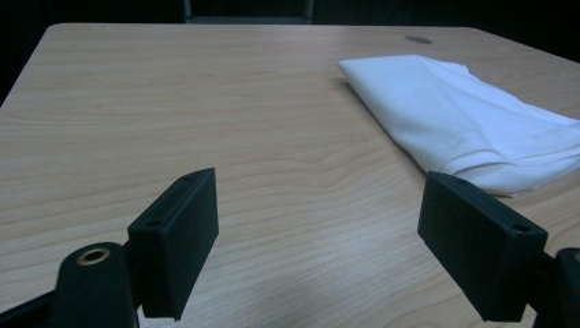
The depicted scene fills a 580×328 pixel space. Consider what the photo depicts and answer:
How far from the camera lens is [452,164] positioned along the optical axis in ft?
0.618

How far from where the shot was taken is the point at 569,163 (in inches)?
8.31

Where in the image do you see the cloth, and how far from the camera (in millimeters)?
[467,115], 236 millimeters

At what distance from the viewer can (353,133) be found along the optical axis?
24.6cm

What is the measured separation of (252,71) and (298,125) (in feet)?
0.381

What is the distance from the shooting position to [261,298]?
0.129 m

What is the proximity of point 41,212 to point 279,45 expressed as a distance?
0.340m

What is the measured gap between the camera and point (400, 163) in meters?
0.220

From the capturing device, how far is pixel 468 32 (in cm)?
62.7

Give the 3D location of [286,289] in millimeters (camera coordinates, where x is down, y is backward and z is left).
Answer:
(56, -133, 2)

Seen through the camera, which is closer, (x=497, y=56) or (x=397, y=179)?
(x=397, y=179)

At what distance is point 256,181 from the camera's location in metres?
0.188

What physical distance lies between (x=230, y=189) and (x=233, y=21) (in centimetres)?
184.9

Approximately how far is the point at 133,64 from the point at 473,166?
32.0cm

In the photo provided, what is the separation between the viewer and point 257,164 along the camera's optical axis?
0.200 m

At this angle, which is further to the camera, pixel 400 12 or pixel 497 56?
pixel 400 12

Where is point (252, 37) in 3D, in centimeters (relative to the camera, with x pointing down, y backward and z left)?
(-18.2, -42.5, 5.4)

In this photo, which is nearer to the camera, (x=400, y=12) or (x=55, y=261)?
(x=55, y=261)
